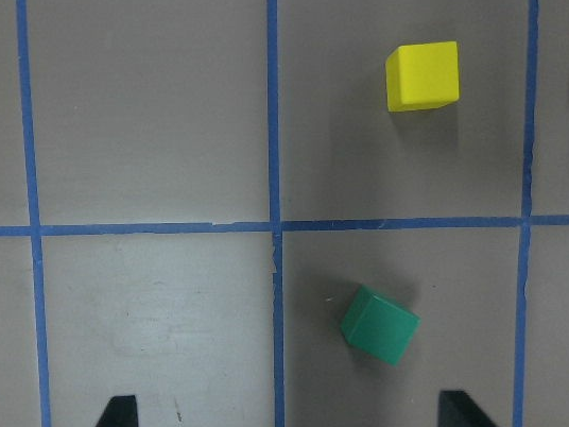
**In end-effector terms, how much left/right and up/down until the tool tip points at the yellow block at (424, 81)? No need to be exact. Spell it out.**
fourteen centimetres right, fifteen centimetres up

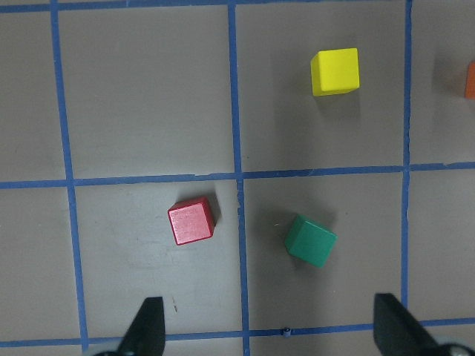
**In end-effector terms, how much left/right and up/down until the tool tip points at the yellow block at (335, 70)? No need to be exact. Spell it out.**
ten centimetres right, sixteen centimetres up

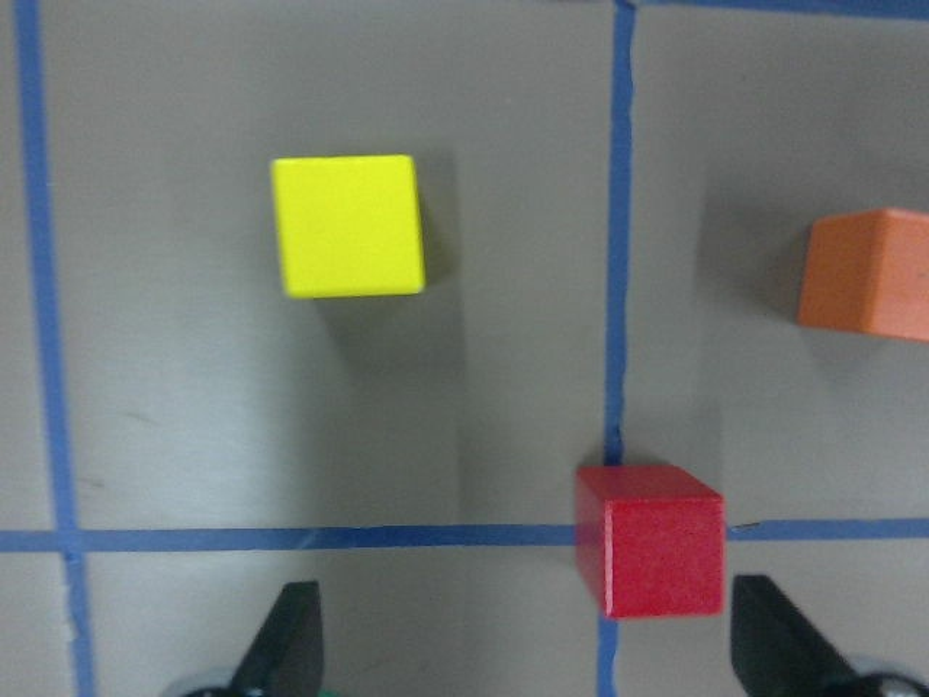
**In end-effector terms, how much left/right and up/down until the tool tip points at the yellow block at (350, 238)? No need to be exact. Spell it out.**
five centimetres left, nine centimetres up

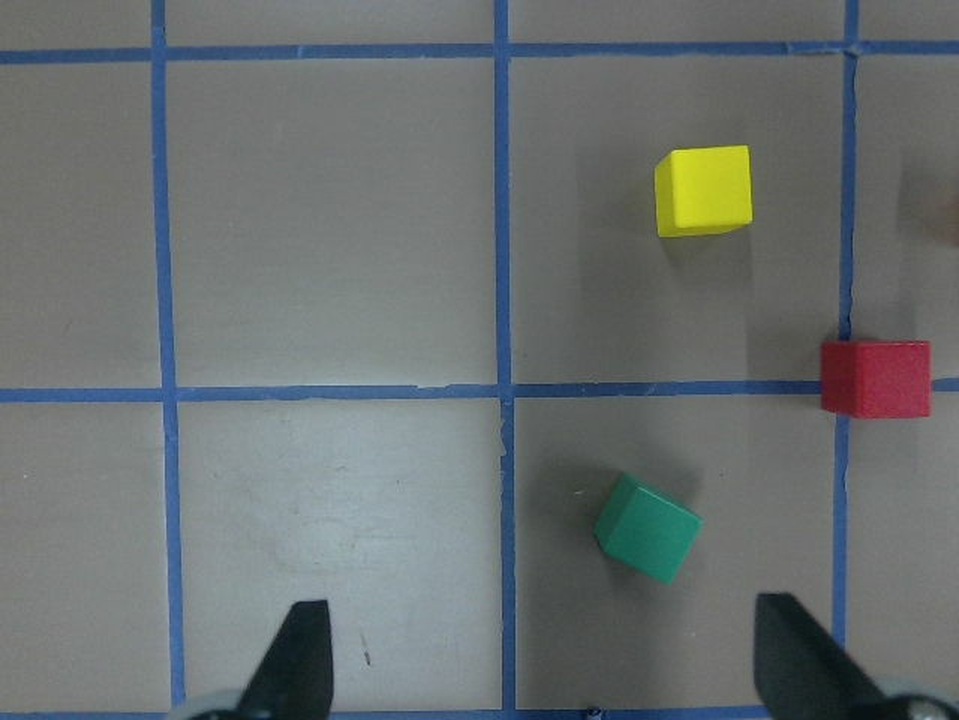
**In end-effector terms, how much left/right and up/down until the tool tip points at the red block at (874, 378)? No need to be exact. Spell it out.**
twenty-three centimetres right, two centimetres up

